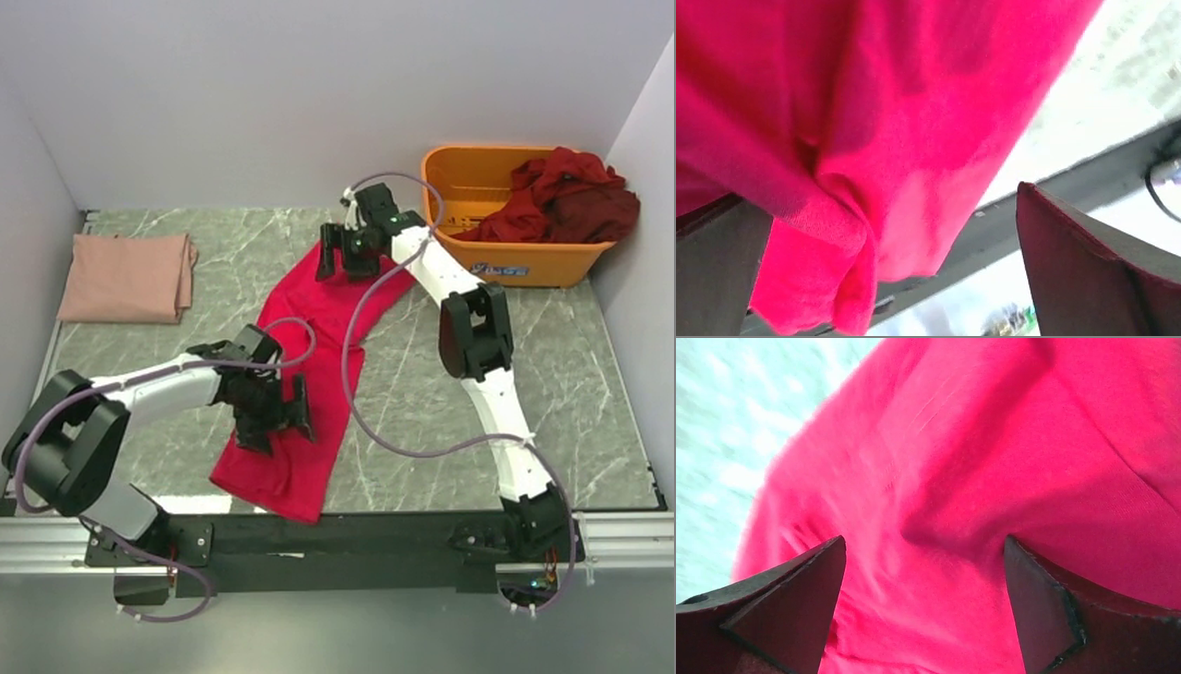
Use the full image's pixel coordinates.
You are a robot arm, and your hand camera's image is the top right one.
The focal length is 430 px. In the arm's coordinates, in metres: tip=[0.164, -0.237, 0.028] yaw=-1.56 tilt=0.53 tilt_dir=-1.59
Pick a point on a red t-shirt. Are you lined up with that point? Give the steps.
Red t-shirt: at (889, 37)
Where the gripper would land: (882, 173)
Gap right in the image ≈ 0.010 m
Gap up in the image ≈ 0.050 m
Image right, in the arm's axes = (cos(yaw), sin(yaw)) = (cos(-1.56), sin(-1.56)) = (0.011, -1.000)
Image up, in the arm's axes = (-sin(yaw), cos(yaw)) = (1.000, 0.011)
Move = gap right · image right + gap up · image up = 0.010 · (0.011, -1.000) + 0.050 · (1.000, 0.011) = (0.050, -0.009) m
New position = tip + move = (0.164, -0.237) + (0.050, -0.009) = (0.214, -0.246) m
Length of the move = √(0.050² + (-0.009)²) = 0.051 m
Lined up (within 0.02 m)? 0.051 ≥ 0.02, so no
